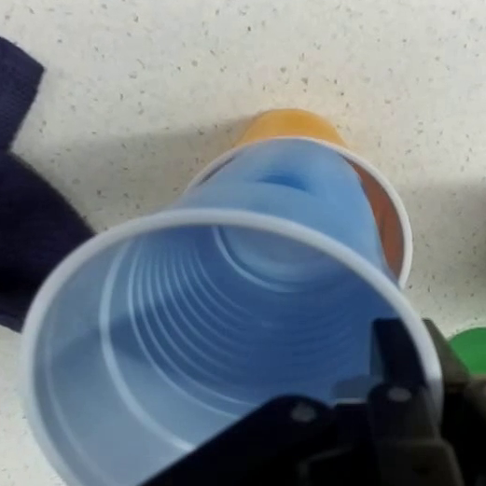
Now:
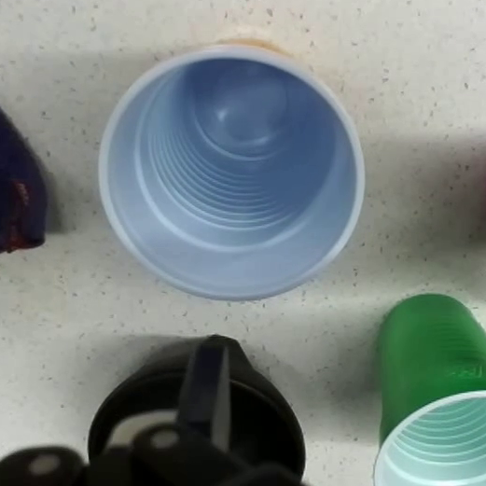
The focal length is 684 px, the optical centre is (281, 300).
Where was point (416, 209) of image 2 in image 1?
[460, 249]
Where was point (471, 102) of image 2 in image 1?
out of view
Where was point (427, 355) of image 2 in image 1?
out of view
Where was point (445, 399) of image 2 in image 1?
out of view
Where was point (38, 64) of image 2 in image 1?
[92, 149]
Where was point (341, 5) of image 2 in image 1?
[373, 67]
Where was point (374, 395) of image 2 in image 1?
hidden
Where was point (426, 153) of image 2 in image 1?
[465, 195]
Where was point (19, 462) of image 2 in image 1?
on the gripper
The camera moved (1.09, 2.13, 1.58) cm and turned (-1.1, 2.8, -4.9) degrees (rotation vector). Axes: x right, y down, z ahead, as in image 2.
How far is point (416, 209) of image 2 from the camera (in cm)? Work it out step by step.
Match in image 1: (460, 249)
Lens distortion: small
With the camera's turn undone = (460, 249) rotated by (1.1, -2.8, 4.9) degrees = (429, 250)
Disparity in y = 250 - 209 = 41 px
Pixels from centre = 250 - 300 = -50 px
Depth = (focal length * move down - pixels from centre * move ahead) / disparity = (684 * 2.13 - (-50) * 1.58) / 41 = (1456.92 - (-79)) / 41 = 1535.92 / 41 = 37.5 cm
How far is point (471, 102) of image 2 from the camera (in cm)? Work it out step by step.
Match in image 1: out of view, so can't triangulate
Depth by eye: about 35.1 cm
